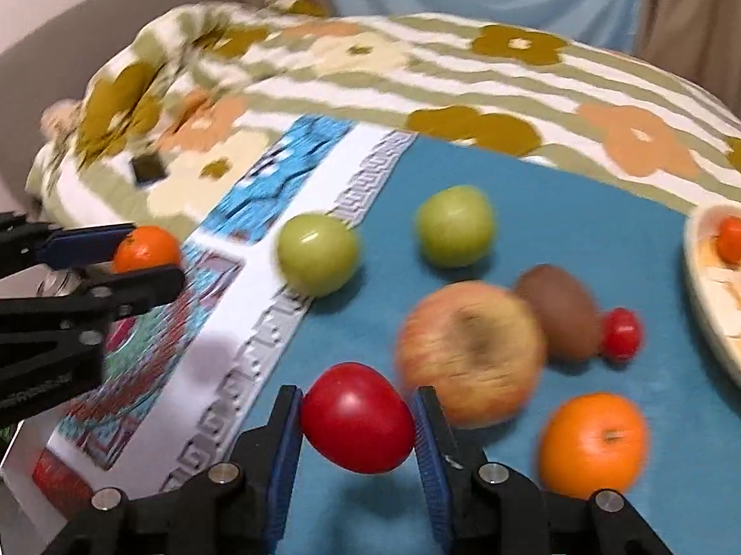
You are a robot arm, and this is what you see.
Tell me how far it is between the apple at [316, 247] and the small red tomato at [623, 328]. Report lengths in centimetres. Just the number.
19

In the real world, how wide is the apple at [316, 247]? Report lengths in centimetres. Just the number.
5

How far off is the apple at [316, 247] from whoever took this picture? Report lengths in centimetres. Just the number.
22

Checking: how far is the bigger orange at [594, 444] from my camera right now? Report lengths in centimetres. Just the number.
14

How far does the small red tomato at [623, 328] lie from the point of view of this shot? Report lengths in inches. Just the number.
7

